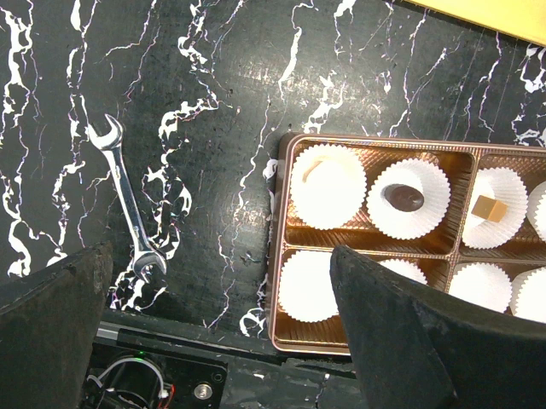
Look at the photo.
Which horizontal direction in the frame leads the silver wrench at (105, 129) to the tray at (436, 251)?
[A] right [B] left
A
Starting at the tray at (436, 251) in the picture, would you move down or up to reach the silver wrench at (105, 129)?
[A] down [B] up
B
